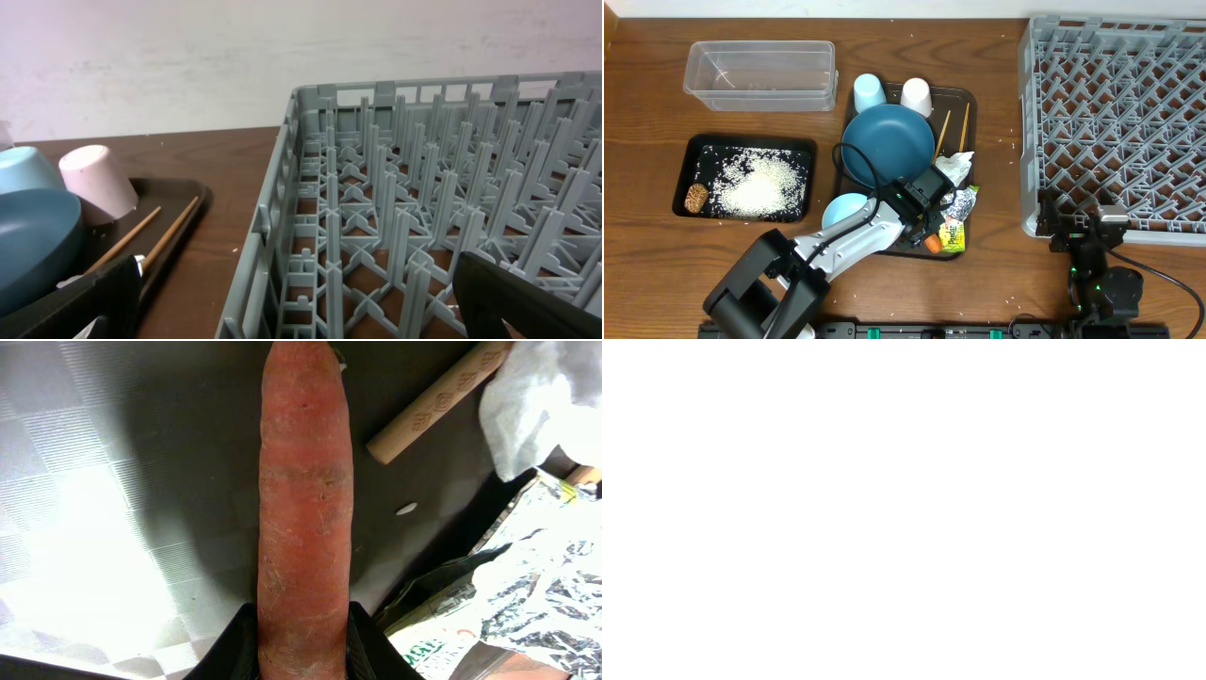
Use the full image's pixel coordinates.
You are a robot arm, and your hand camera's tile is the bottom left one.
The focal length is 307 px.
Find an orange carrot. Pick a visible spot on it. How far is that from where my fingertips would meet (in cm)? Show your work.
Where the fingertips would meet: pixel (300, 619), depth ≈ 9.5 cm
Orange carrot: pixel (303, 482), depth ≈ 7.0 cm
Forward = object depth − fingertip depth = 7.0 − 9.5 = -2.5 cm
Right of the fingertips ≈ 0.1 cm
Down from the fingertips ≈ -4.0 cm
Total distance = √(forward² + right² + down²) = √((-2.5)² + 0.1² + (-4.0)²) = 4.7 cm
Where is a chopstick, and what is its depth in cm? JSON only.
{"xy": [437, 402], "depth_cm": 7.7}
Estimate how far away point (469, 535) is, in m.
0.109
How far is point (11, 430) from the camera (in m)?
0.062
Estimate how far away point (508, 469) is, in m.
0.090
